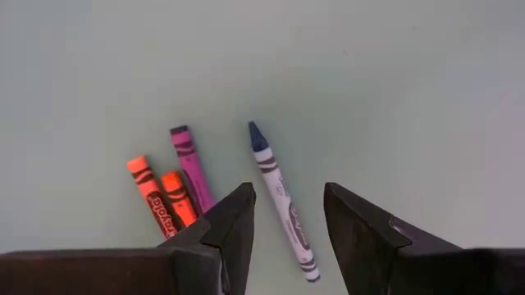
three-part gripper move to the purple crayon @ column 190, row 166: Left by 1.7 inches, then up by 0.3 inches, then forward by 0.5 inches
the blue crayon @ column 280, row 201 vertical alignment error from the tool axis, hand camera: Down by 0.4 inches
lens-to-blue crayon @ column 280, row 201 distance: 5.0 inches
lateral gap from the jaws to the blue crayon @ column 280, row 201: Left by 0.1 inches
